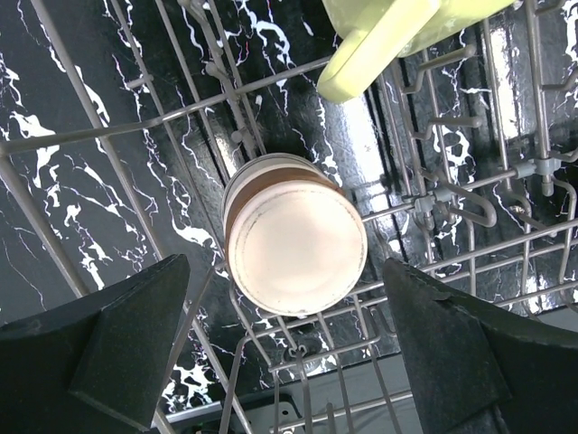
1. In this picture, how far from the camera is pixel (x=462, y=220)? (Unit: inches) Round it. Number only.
11
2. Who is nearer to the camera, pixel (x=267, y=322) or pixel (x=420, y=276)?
pixel (x=420, y=276)
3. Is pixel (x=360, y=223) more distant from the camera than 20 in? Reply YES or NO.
NO
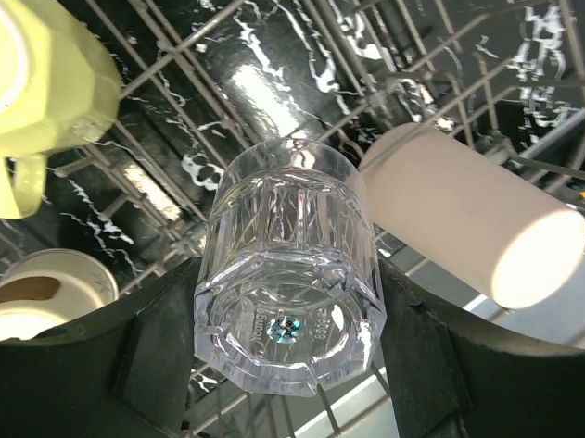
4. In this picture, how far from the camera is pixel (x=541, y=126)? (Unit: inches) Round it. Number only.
14
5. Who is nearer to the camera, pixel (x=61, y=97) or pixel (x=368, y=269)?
pixel (x=368, y=269)
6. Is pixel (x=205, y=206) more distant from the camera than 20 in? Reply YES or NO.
NO
